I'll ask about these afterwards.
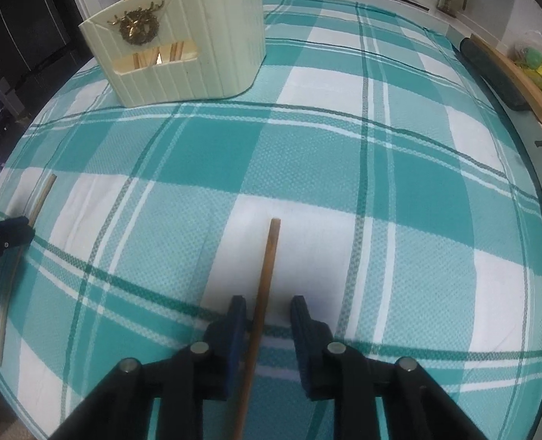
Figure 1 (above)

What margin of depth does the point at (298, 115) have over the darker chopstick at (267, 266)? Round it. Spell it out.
Five centimetres.
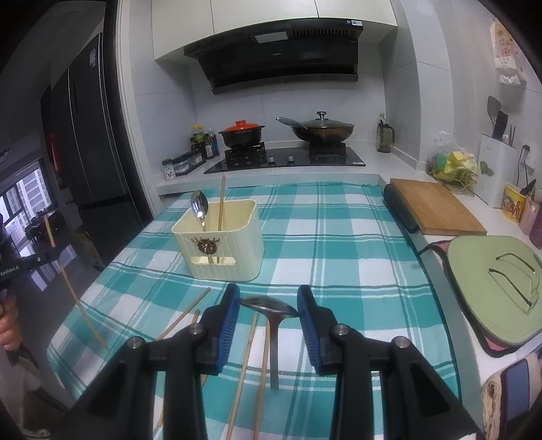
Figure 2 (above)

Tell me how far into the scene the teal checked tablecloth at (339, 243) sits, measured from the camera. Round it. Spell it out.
Forty-eight centimetres.
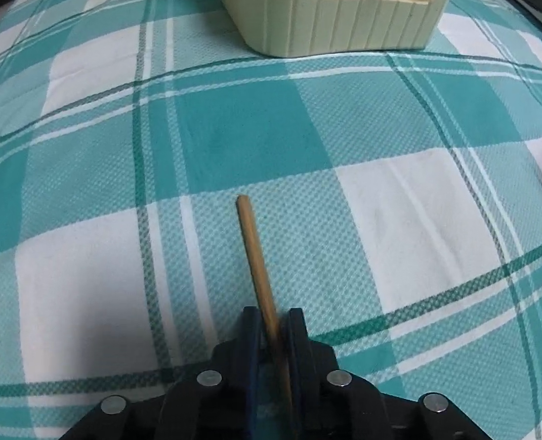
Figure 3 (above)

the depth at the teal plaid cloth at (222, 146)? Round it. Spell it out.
Sixteen centimetres.
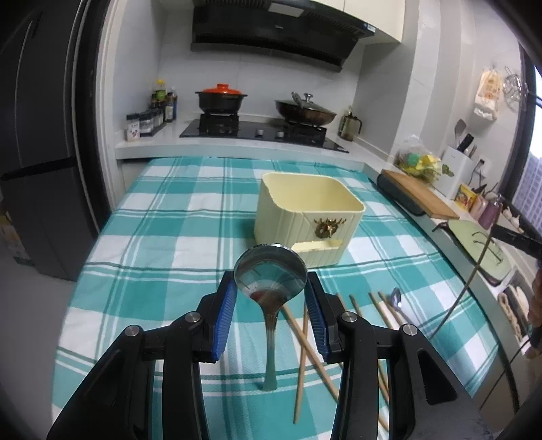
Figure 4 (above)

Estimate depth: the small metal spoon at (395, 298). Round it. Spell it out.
Thirty-one centimetres.
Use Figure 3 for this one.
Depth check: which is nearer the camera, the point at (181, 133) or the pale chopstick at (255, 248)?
The pale chopstick at (255, 248).
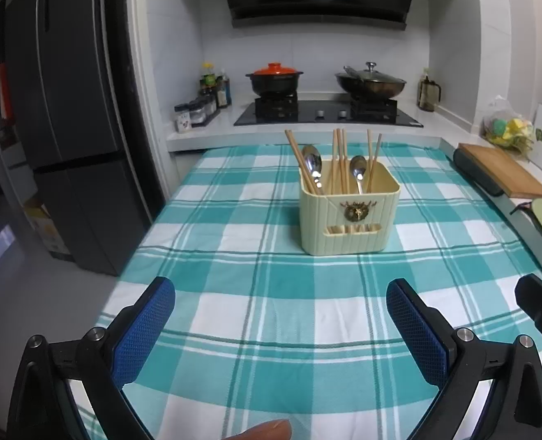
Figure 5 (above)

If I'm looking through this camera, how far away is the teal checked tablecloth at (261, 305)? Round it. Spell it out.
Thirty-six centimetres.
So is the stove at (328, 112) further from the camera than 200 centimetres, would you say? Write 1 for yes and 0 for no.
0
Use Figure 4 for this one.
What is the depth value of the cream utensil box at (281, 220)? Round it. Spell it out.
Twenty-nine centimetres.
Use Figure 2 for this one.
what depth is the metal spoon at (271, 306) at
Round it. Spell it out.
Twelve centimetres.
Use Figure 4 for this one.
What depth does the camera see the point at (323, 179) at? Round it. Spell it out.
Forty-one centimetres.
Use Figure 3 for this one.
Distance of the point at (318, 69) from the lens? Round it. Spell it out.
Nineteen centimetres.
